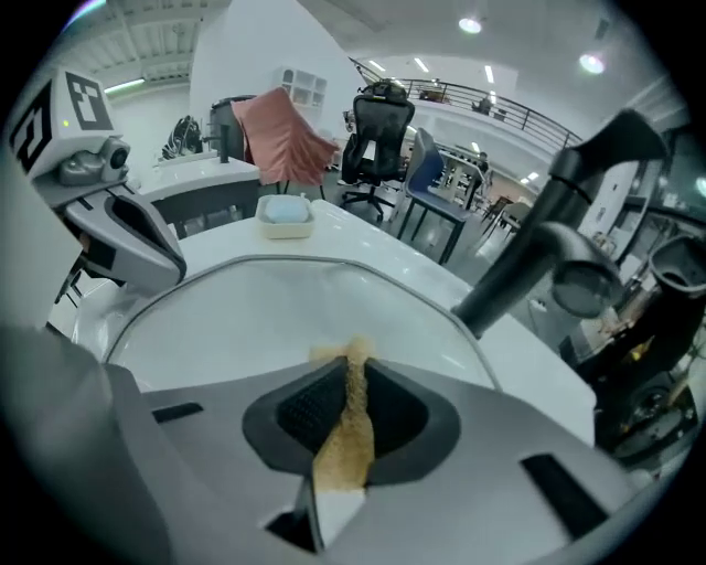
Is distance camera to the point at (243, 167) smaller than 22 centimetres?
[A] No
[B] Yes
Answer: [A]
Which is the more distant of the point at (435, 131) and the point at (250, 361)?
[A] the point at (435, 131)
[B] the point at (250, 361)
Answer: [A]
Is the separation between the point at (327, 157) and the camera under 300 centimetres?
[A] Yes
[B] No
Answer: [A]
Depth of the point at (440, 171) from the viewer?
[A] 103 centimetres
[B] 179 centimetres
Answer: [A]
